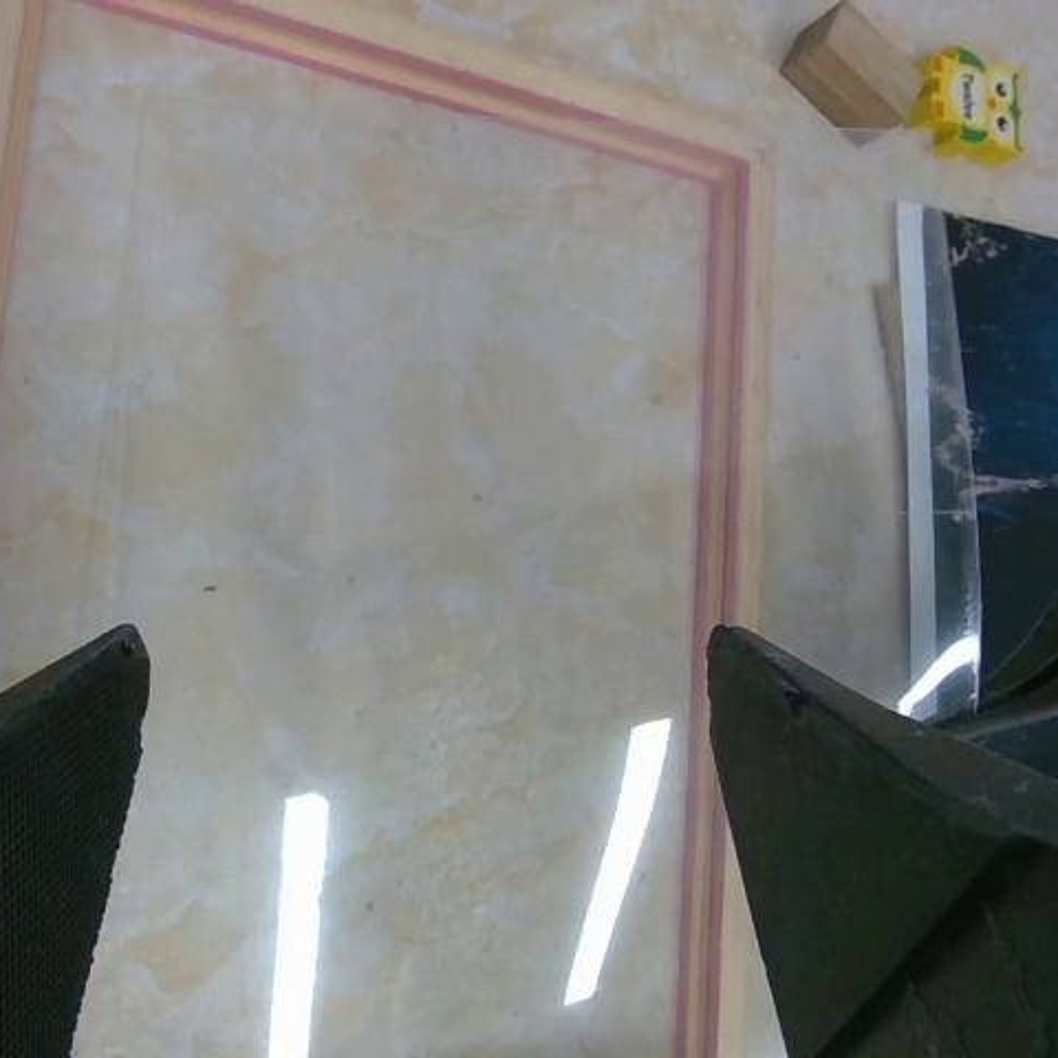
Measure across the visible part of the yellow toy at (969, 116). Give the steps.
True size ≈ 5.2 cm
Opposite edges: (961, 154), (983, 60)
Apparent size = √((983 - 961)² + (154 - 60)²) = 97 px
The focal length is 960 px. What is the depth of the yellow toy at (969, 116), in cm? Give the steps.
Depth = focal length × true size / apparent size = 960 × 5.2 / 97 = 51.5 cm
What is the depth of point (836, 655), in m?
0.45
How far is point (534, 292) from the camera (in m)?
0.41
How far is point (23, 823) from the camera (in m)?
0.10
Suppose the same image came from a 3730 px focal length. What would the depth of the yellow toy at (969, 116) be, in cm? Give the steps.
Depth = focal length × true size / apparent size = 3730 × 5.2 / 97 = 200.0 cm
